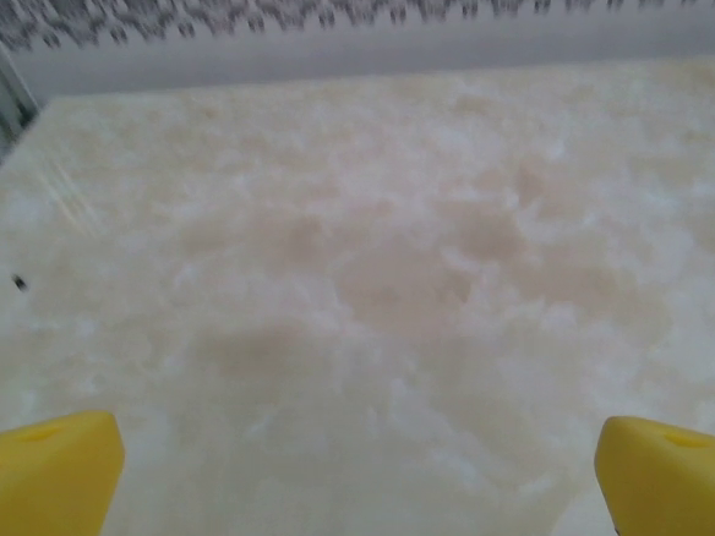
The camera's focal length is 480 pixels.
### Q: distance between pixel (214, 137) and pixel (544, 323) (centimetres)?
26.9 cm.

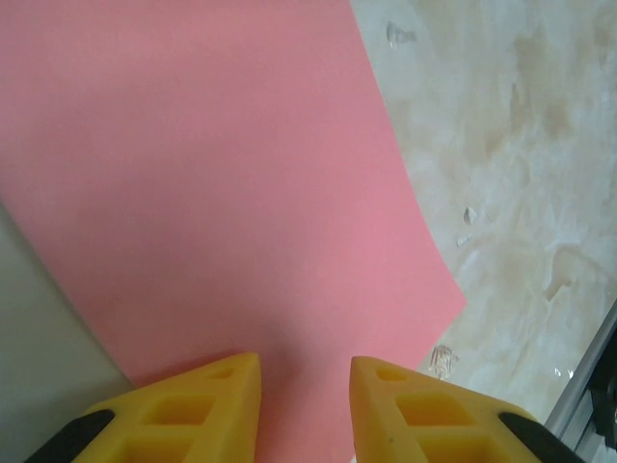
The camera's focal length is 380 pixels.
### Q: distance between pixel (541, 121) and pixel (354, 279) (centimetres)?
13.2 cm.

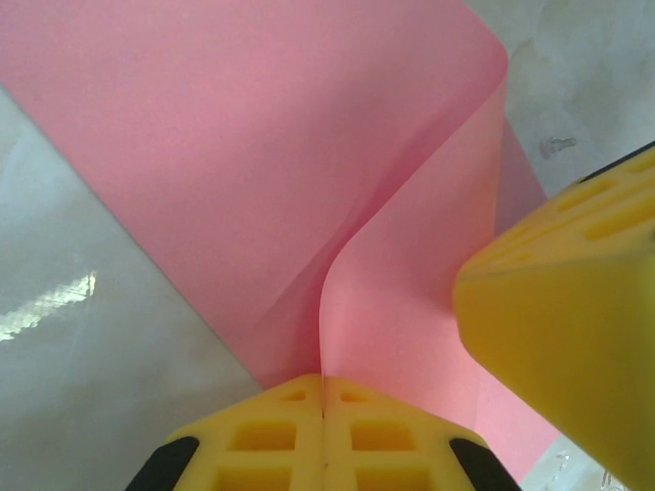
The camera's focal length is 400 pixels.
### Q: distance between pixel (252, 217) and pixel (441, 80) (centimetres)?
6.1 cm.

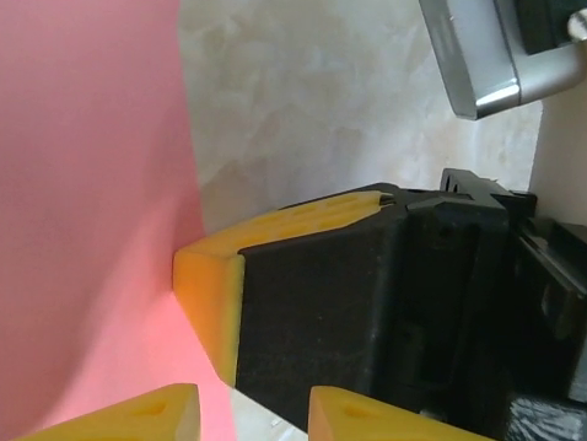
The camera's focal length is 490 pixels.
### Q: distance between pixel (165, 348) and pixel (473, 68) (centimetres)?
11.2 cm.

